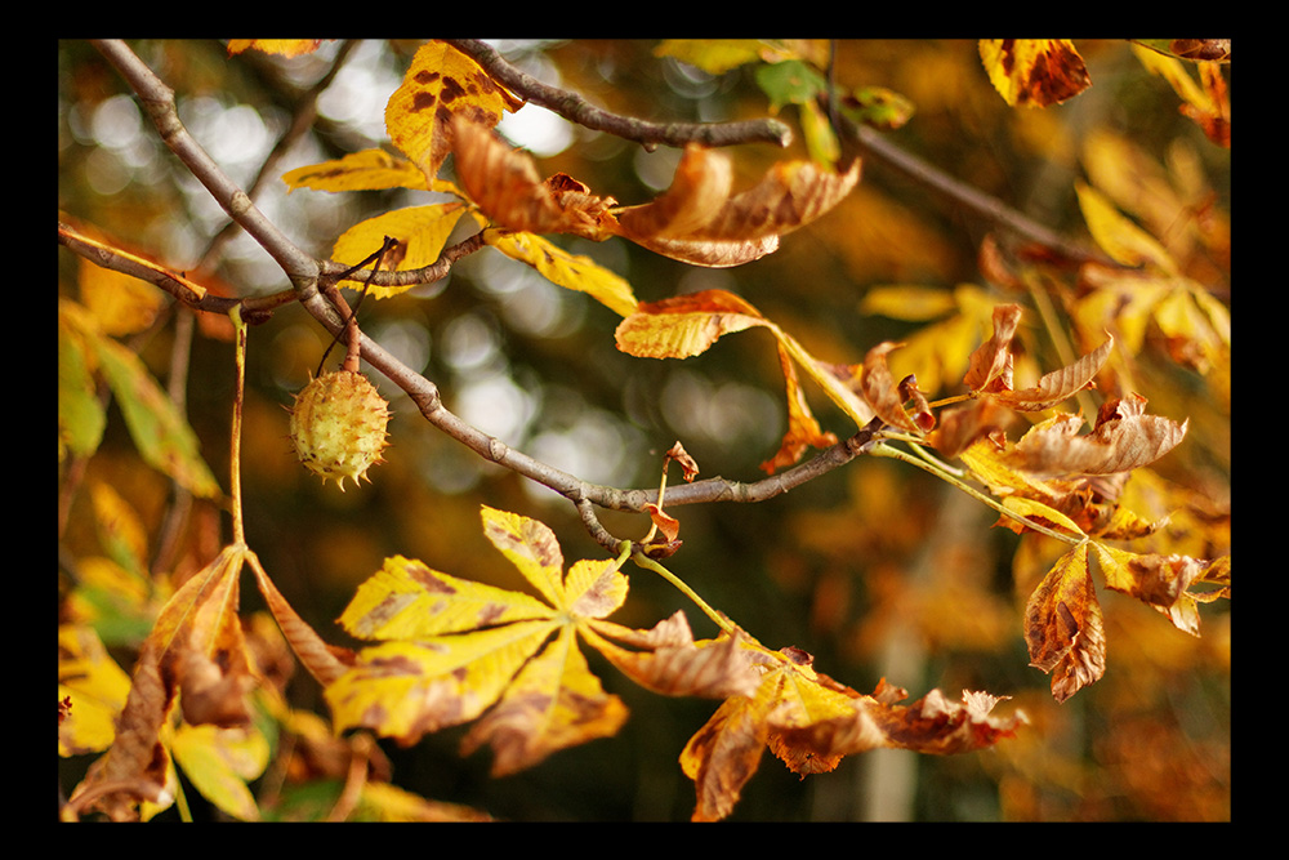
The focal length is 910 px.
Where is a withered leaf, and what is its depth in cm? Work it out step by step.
Position in the image: (658, 221)
Endpoints: (460, 178), (828, 209)
Span in pixels = √((828 - 460)² + (209 - 178)²) = 369 px
True span ≈ 13.8 cm
Depth = focal length · true span / span in pixels = 910 · 13.8 / 369 = 34.0 cm
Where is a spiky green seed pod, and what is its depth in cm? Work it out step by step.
Position in the image: (339, 426)
Endpoints: (340, 490), (342, 370)
Span in pixels = √((342 - 340)² + (490 - 370)²) = 120 px
True span ≈ 5.6 cm
Depth = focal length · true span / span in pixels = 910 · 5.6 / 120 = 42.5 cm
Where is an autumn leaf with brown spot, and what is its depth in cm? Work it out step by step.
Position in the image: (508, 654)
Endpoints: (357, 654), (740, 654)
Span in pixels = 740 - 357 = 383 px
True span ≈ 14.9 cm
Depth = focal length · true span / span in pixels = 910 · 14.9 / 383 = 35.4 cm
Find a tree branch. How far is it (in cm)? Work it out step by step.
Position in the image: (374, 351)
Endpoints: (103, 48), (761, 499)
Span in pixels = √((761 - 103)² + (499 - 48)²) = 798 px
True span ≈ 35.9 cm
Depth = focal length · true span / span in pixels = 910 · 35.9 / 798 = 40.9 cm
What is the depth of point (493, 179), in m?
0.332
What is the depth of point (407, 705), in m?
0.328
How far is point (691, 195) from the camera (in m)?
0.330
